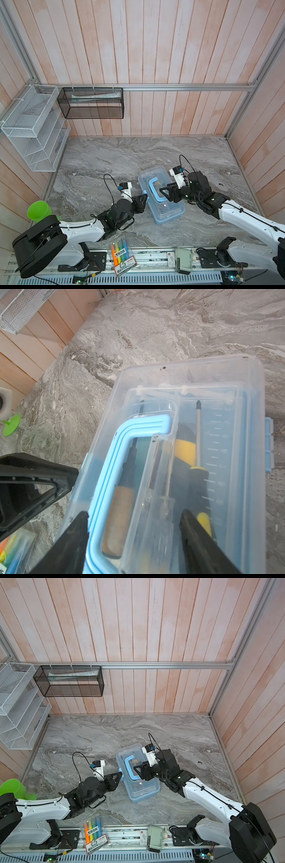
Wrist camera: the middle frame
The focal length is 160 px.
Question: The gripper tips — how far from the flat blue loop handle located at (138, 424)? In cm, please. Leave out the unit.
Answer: 7.1

